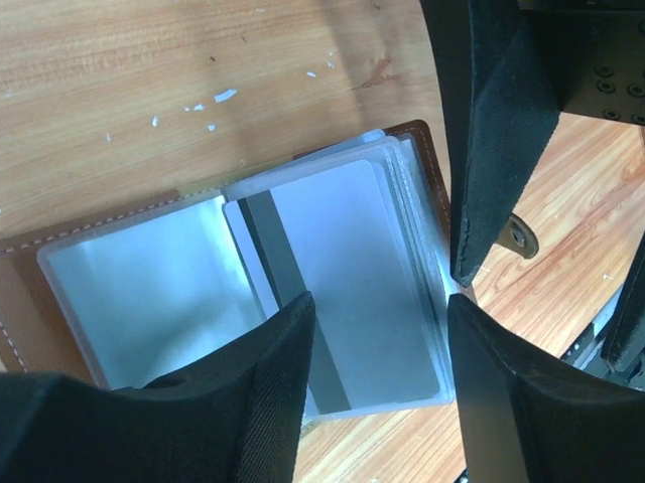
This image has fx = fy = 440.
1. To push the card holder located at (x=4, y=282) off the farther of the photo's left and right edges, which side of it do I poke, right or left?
left
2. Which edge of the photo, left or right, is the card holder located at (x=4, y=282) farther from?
right
